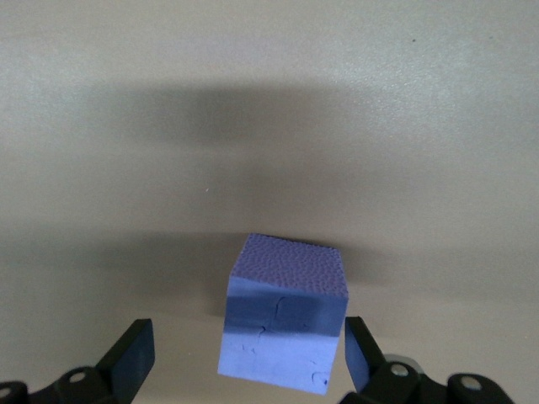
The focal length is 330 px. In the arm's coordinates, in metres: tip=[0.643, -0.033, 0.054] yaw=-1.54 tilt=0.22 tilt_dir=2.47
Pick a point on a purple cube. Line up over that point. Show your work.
Purple cube: at (285, 313)
Spot straight below the gripper: (251, 317)
Gap right in the image ≈ 0.017 m
Gap up in the image ≈ 0.004 m
Image right, in the arm's axes = (cos(yaw), sin(yaw)) = (cos(-1.54), sin(-1.54)) = (0.031, -1.000)
Image up, in the arm's axes = (-sin(yaw), cos(yaw)) = (1.000, 0.031)
Move = gap right * image right + gap up * image up = 0.017 * (0.031, -1.000) + 0.004 * (1.000, 0.031) = (0.005, -0.017) m
Goal = tip + move = (0.643, -0.033) + (0.005, -0.017) = (0.648, -0.050) m
Length of the move = sqrt(0.005^2 + (-0.017)^2) = 0.018 m
Lined up before the move (within 0.02 m)? 0.018 < 0.02, so yes
